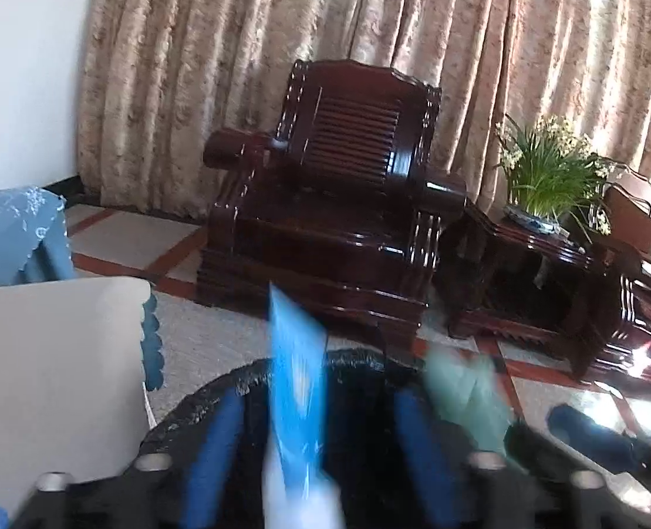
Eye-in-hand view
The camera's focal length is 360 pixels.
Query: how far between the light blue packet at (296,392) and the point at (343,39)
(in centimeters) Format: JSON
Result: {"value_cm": 187.1}
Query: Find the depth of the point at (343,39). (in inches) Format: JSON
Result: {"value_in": 61.2}
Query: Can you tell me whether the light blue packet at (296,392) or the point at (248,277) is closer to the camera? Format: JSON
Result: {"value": "light blue packet at (296,392)"}
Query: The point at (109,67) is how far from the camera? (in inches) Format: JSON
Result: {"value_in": 66.6}
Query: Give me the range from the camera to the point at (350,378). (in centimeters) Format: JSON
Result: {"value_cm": 31.7}
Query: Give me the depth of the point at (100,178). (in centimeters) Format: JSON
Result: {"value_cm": 198.0}
